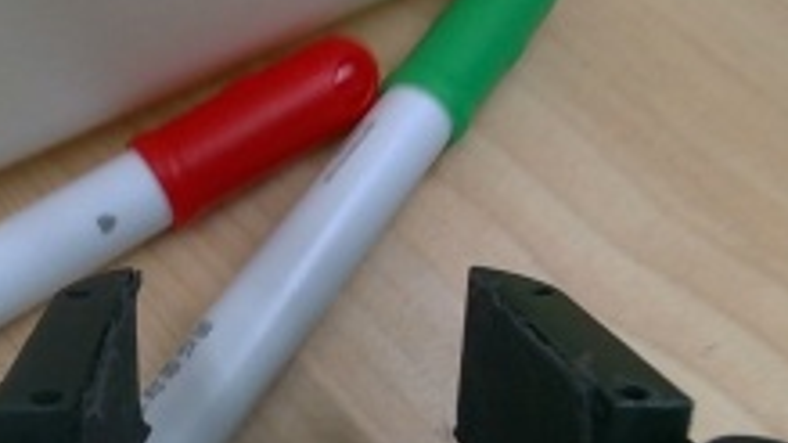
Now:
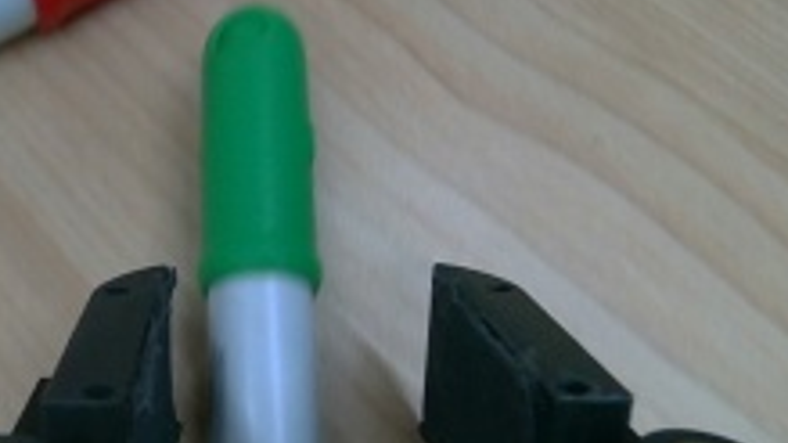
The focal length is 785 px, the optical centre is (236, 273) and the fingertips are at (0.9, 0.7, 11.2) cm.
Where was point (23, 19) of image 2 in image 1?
[159, 224]
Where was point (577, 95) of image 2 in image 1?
[691, 296]
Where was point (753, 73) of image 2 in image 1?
out of view
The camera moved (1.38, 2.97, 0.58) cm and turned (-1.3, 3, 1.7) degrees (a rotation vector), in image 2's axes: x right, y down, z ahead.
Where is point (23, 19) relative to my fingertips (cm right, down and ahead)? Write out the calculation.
Same point in image 1: (159, 224)
Lens distortion: small
Corrected for the turn = (159, 224) rotated by (1.3, -3, -1.7) degrees = (115, 209)
Shift in y = 209 - 19 = 190 px
Pixels from centre = 209 - 273 = -64 px
Depth = (focal length * move down - pixels from centre * move ahead) / shift = (785 * 2.97 - (-64) * 0.58) / 190 = (2331.45 - (-37.12)) / 190 = 2368.57 / 190 = 12.5 cm
Right of the camera = (x - centre x) * depth / focal length = (23 - 236) * 12.5 / 785 = -3.4 cm
Down from the camera = (y - centre y) * depth / focal length = (19 - 273) * 12.5 / 785 = -4.0 cm
Offset = (right, down, depth) - fingertips = (-3.4, -4.0, 12.5) - (0.9, 0.7, 11.2) = (-4.3, -4.7, 1.3) cm
Would closing now pinch that exact spot? no
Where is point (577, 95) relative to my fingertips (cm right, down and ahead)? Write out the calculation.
Same point in image 1: (691, 296)
Lens distortion: small
Corrected for the turn = (691, 296) rotated by (1.3, -3, -1.7) degrees = (638, 265)
Shift in y = 265 - 95 = 170 px
Pixels from centre = 265 - 273 = -8 px
Depth = (focal length * move down - pixels from centre * move ahead) / shift = (785 * 2.97 - (-8) * 0.58) / 170 = (2331.45 - (-4.64)) / 170 = 2336.09 / 170 = 13.7 cm
Right of the camera = (x - centre x) * depth / focal length = (577 - 236) * 13.7 / 785 = 6.0 cm
Down from the camera = (y - centre y) * depth / focal length = (95 - 273) * 13.7 / 785 = -3.1 cm
Offset = (right, down, depth) - fingertips = (6.0, -3.1, 13.7) - (0.9, 0.7, 11.2) = (5.1, -3.8, 2.5) cm
Would closing now pinch that exact spot? no
